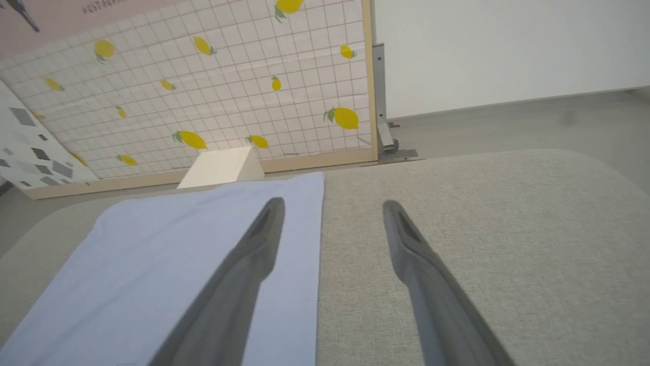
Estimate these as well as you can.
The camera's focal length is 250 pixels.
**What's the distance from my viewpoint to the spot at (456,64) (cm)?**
82 cm

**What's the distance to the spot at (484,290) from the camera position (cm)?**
23 cm

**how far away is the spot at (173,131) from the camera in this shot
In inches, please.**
34 in

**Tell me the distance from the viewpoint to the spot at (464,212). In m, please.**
0.30 m

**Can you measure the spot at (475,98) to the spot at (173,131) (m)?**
1.08 m

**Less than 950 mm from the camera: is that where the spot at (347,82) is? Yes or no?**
yes

